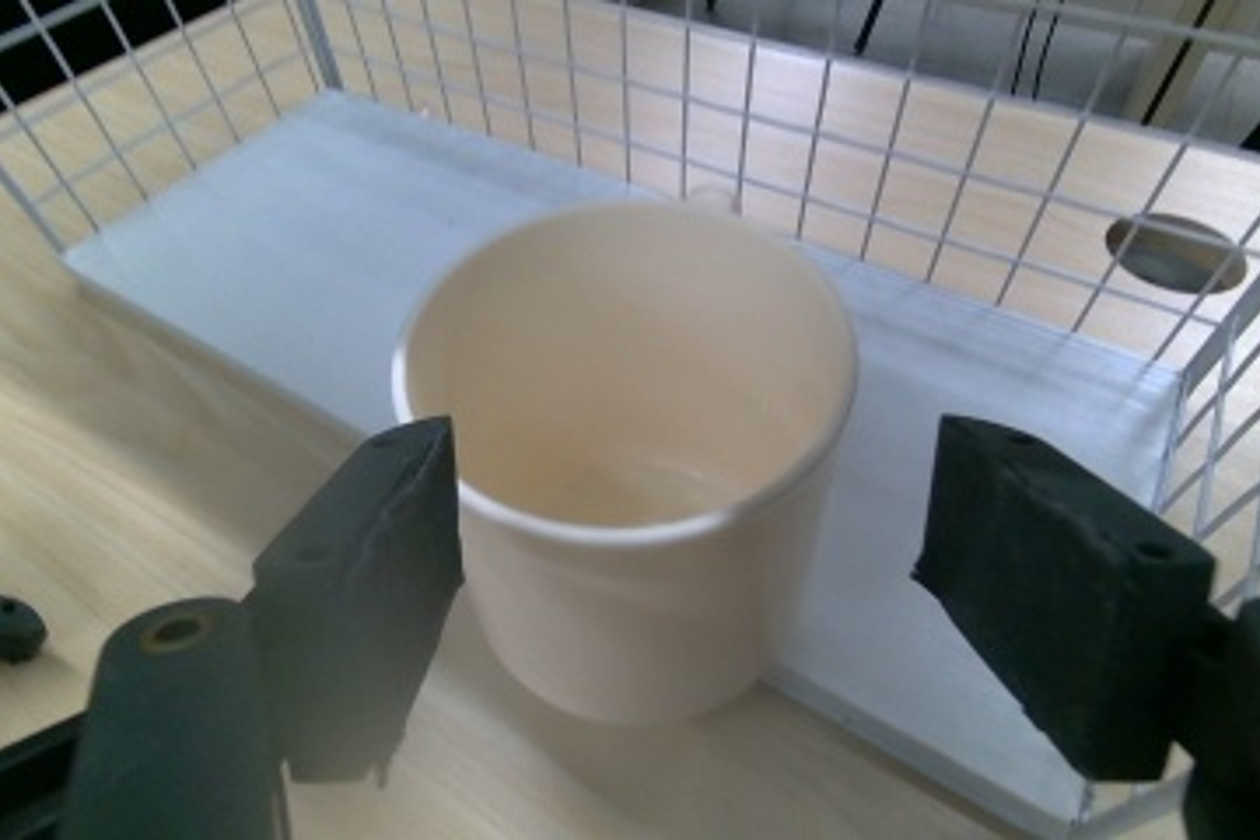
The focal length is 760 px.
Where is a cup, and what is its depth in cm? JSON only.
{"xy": [628, 344], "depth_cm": 19.8}
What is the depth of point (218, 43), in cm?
46.0
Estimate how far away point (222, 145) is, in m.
0.380
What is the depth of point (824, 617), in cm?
19.5
